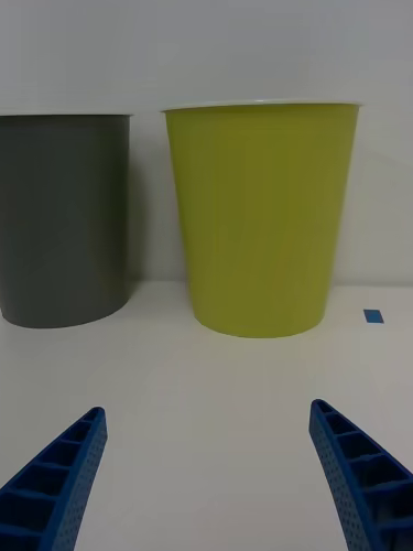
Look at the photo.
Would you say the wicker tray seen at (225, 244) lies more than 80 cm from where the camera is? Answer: Can't see any wicker tray.
Which sits closer to the camera, the spot at pixel (263, 511) or the gray bin seen at (51, 225), in this frame? Answer: The spot at pixel (263, 511).
